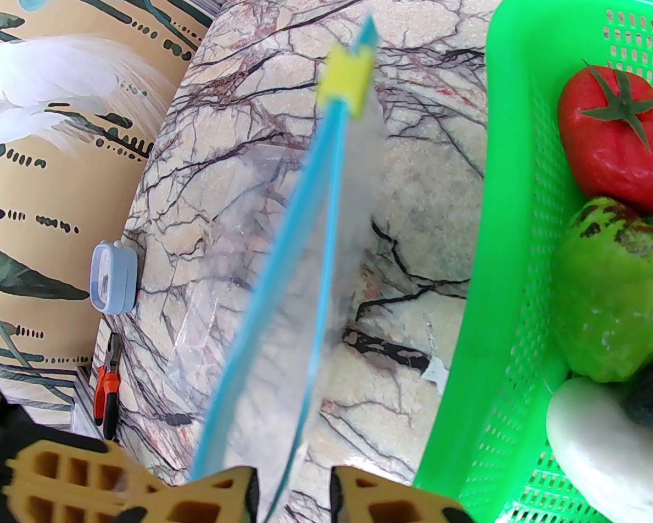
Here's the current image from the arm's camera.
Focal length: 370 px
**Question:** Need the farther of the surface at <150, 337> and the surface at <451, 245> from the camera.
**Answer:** surface at <150, 337>

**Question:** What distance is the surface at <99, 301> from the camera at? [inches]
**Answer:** 16.8

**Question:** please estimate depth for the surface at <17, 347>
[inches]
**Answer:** 16.8

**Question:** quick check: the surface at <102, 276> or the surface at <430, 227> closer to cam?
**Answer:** surface at <430, 227>

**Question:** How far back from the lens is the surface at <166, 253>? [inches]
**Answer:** 15.8

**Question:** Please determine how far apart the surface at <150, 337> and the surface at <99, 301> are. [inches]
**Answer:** 4.5

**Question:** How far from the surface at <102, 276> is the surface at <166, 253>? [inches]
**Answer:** 4.5

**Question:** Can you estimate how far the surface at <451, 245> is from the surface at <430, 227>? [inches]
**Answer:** 0.8

